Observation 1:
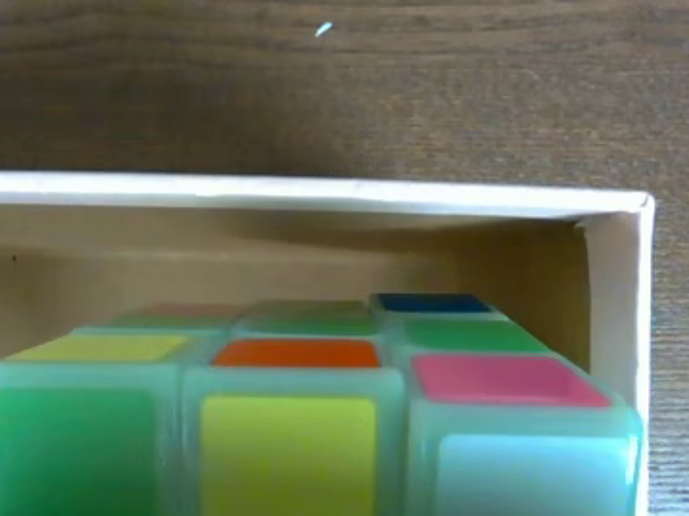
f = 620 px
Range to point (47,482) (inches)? 2.2 inches
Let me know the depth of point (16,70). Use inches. 6.9 inches
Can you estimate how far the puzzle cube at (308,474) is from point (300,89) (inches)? 5.6 inches
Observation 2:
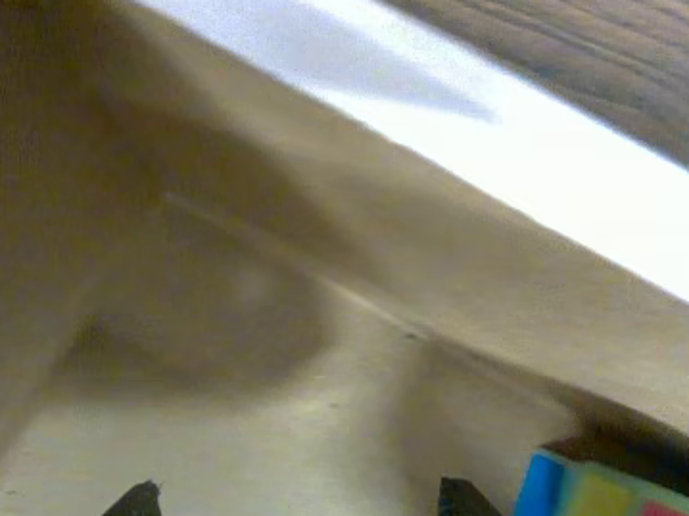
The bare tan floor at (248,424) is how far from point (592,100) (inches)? 4.3 inches
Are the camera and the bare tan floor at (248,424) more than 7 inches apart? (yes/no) No
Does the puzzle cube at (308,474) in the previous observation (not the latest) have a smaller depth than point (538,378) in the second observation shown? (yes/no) Yes
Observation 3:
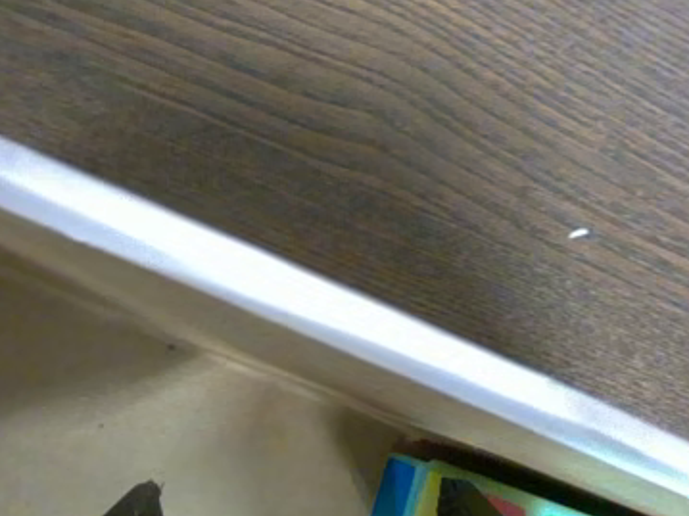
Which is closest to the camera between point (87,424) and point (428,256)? Point (87,424)
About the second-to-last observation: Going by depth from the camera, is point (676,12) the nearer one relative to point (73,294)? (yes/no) No
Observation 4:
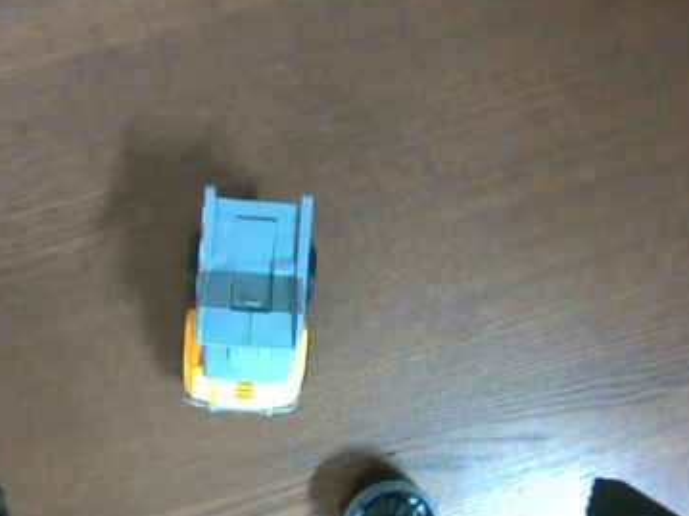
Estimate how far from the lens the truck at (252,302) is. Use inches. 10.2 inches
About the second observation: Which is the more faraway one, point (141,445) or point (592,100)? Point (592,100)
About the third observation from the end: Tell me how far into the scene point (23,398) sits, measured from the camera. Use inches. 4.9 inches
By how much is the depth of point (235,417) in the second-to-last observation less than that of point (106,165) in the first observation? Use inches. 1.5 inches
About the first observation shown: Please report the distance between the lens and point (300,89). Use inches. 7.2 inches
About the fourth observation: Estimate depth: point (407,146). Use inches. 13.8 inches
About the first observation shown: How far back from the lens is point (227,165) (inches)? 7.0 inches
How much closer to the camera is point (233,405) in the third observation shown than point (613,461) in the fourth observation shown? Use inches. 8.9 inches
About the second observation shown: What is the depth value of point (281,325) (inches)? 5.4 inches
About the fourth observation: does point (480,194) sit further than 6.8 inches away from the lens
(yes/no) Yes
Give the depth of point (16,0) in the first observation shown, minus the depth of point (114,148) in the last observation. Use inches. -5.7 inches
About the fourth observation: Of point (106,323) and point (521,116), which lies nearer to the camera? Point (106,323)
